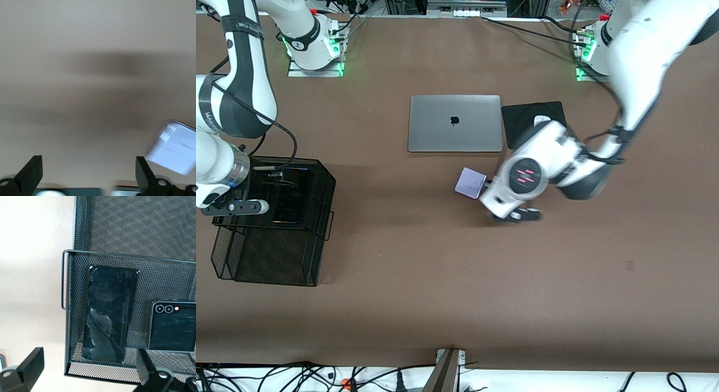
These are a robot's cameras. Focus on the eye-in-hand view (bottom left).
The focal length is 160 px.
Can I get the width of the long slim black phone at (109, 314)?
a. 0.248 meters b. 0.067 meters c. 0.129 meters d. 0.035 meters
b. 0.067 meters
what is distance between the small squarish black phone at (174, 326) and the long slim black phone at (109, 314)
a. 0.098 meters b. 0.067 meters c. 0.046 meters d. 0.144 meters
a. 0.098 meters
